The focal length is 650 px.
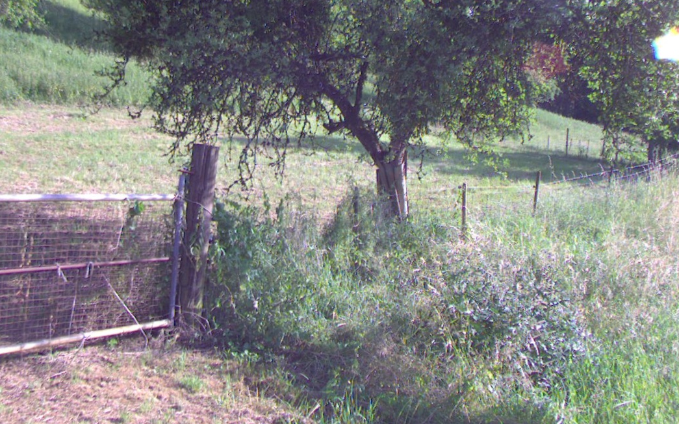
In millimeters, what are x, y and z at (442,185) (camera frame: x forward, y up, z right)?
(18262, 710, 2738)

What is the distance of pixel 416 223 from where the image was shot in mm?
9345

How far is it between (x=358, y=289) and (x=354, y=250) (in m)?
1.17

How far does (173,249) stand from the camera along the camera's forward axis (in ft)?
18.3

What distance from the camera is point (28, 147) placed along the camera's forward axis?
51.6ft

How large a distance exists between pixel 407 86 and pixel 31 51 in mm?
24510

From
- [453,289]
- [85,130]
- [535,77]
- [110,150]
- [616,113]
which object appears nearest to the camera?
[453,289]

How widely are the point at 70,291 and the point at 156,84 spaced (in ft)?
8.40

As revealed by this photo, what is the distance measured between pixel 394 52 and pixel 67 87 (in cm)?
2114

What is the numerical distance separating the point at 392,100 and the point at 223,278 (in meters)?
3.49

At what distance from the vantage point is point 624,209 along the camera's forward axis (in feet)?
46.3

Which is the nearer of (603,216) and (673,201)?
(603,216)

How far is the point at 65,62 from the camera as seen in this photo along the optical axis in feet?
90.7

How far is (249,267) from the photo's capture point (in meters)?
5.87

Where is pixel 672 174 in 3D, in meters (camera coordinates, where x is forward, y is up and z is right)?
(19.62, 1.01, 9.12)

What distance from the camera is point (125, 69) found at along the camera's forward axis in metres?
10.2

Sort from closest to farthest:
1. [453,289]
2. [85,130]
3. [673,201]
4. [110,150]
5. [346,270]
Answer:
[453,289] → [346,270] → [673,201] → [110,150] → [85,130]

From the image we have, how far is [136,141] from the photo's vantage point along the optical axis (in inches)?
752

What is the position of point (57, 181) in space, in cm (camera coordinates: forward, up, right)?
(1282, 61, -591)

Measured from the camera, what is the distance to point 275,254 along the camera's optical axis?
6.46 meters

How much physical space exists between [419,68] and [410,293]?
241 centimetres

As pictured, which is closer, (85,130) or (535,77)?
(535,77)

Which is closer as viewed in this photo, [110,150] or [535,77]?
[535,77]
